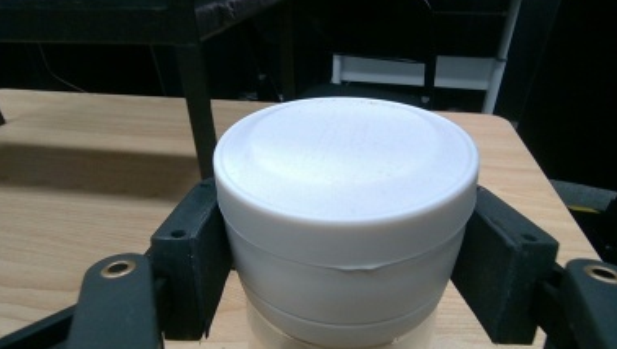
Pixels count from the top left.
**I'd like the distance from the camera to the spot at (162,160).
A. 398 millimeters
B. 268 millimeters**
A

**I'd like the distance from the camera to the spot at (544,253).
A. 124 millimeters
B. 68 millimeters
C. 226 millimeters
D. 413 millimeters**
B

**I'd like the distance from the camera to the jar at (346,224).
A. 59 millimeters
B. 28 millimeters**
A

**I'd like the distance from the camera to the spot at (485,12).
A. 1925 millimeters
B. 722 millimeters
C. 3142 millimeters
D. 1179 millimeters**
D

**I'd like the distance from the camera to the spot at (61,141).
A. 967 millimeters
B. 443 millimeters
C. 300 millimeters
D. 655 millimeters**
B

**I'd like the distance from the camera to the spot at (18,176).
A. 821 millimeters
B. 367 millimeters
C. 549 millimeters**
B

